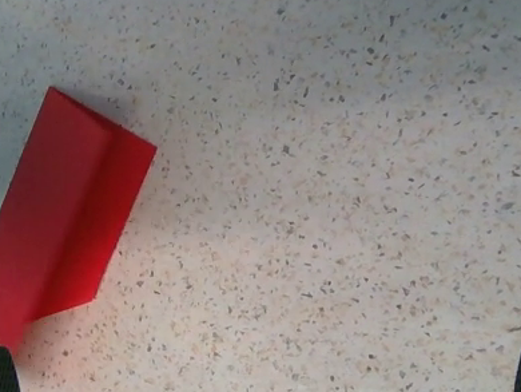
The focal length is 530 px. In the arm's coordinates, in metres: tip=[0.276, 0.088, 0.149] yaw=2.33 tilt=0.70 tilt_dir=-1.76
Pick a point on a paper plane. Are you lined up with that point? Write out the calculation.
Paper plane: pixel (59, 228)
Where the gripper would land, going straight down: (416, 288)
Error right in the image ≈ -0.174 m
Error up in the image ≈ 0.027 m
Image right, in the arm's axes = (cos(yaw), sin(yaw)) = (cos(2.33), sin(2.33)) = (-0.688, 0.725)
Image up, in the arm's axes = (-sin(yaw), cos(yaw)) = (-0.725, -0.688)
Move = error right × image right + error up × image up = -0.174 × (-0.688, 0.725) + 0.027 × (-0.725, -0.688) = (0.100, -0.145) m
New position = tip + move = (0.276, 0.088) + (0.100, -0.145) = (0.376, -0.057) m
Length of the move = √(0.100² + (-0.145)²) = 0.176 m
Lined up (within 0.02 m)? 0.176 ≥ 0.02, so no
